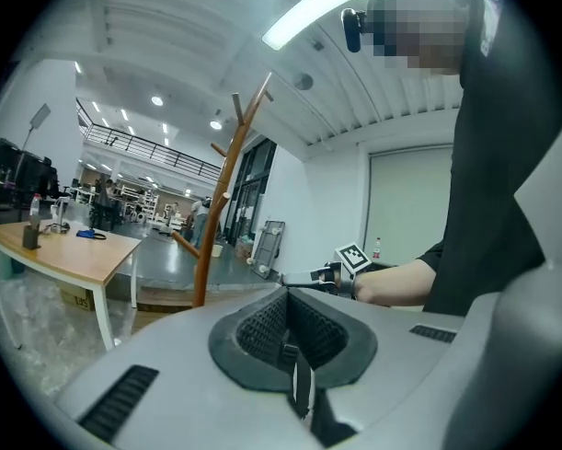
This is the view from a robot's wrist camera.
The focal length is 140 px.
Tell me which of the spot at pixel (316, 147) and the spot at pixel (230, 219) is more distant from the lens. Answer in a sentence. For the spot at pixel (316, 147) versus the spot at pixel (230, 219), the deeper object is the spot at pixel (230, 219).
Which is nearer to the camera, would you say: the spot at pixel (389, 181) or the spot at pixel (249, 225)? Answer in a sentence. Of the spot at pixel (389, 181) and the spot at pixel (249, 225), the camera is closer to the spot at pixel (389, 181).
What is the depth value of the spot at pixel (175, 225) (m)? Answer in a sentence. The distance between the lens and the spot at pixel (175, 225) is 4.25 metres.
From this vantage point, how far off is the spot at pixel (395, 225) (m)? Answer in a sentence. From where the picture was taken, the spot at pixel (395, 225) is about 1.36 metres away.
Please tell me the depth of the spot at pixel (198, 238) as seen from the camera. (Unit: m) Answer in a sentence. Along the camera's viewing axis, the spot at pixel (198, 238) is 3.13 metres out.
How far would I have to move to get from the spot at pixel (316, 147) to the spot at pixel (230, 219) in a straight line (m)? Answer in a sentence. The Euclidean distance from the spot at pixel (316, 147) to the spot at pixel (230, 219) measures 3.87 metres.
